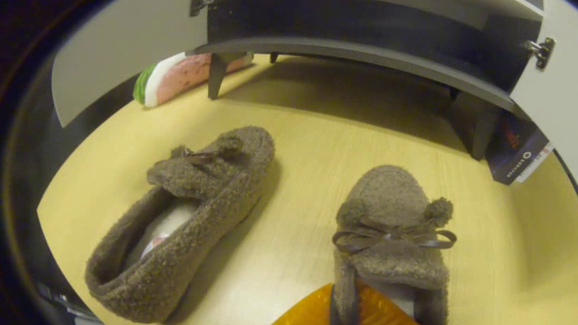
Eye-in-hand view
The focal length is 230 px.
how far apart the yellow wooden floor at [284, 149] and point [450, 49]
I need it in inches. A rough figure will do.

Approx. 18 inches

